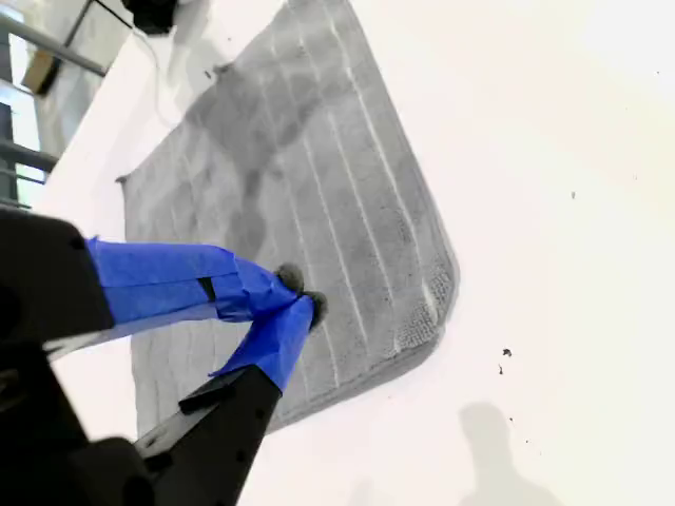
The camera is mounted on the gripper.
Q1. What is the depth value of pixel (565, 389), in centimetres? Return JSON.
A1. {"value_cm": 19.5}

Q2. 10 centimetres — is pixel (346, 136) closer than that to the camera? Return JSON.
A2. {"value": false}

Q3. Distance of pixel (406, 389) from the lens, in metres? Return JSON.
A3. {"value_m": 0.238}

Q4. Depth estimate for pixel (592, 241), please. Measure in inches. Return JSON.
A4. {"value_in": 7.8}

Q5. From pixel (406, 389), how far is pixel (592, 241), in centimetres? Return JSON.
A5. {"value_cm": 11.0}

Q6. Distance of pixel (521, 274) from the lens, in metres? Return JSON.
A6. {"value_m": 0.212}

